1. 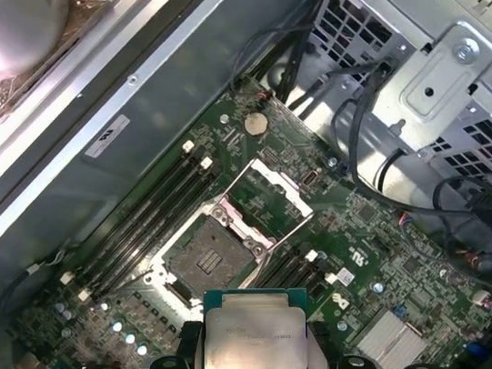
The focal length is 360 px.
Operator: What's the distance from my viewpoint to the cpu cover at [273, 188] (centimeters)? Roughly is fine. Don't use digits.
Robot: Thirty-one centimetres
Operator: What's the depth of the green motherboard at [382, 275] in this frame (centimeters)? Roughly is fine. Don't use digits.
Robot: Thirty-one centimetres
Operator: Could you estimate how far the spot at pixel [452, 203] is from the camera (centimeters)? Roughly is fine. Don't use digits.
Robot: Thirty-three centimetres
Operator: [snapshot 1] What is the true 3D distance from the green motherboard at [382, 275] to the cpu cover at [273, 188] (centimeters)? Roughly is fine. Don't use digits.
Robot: Twelve centimetres
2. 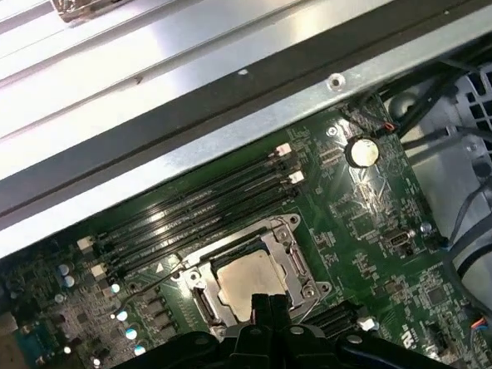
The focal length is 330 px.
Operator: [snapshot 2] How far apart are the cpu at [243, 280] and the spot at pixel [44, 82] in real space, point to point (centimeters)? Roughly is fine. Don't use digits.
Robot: Twenty-two centimetres
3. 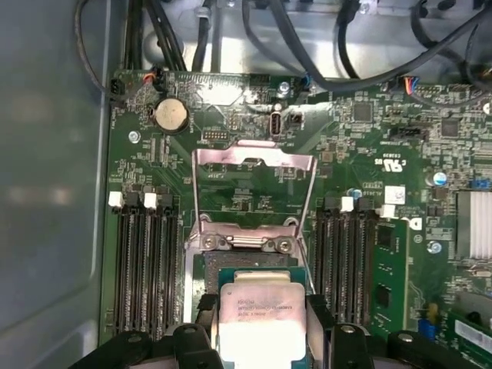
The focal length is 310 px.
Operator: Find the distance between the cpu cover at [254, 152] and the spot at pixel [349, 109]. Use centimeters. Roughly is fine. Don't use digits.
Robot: Nine centimetres
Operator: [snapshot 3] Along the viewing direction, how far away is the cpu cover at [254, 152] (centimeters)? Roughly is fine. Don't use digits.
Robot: Fifteen centimetres
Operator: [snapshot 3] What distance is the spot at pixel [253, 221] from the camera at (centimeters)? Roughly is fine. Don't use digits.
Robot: Nineteen centimetres
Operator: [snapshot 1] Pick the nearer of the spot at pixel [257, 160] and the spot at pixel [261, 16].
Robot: The spot at pixel [261, 16]
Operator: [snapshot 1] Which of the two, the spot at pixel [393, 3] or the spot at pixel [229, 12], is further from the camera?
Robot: The spot at pixel [393, 3]
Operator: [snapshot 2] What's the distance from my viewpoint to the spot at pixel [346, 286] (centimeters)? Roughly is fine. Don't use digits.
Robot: Twenty-four centimetres
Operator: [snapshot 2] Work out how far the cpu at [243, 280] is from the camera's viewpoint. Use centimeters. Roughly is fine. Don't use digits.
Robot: Twenty-three centimetres
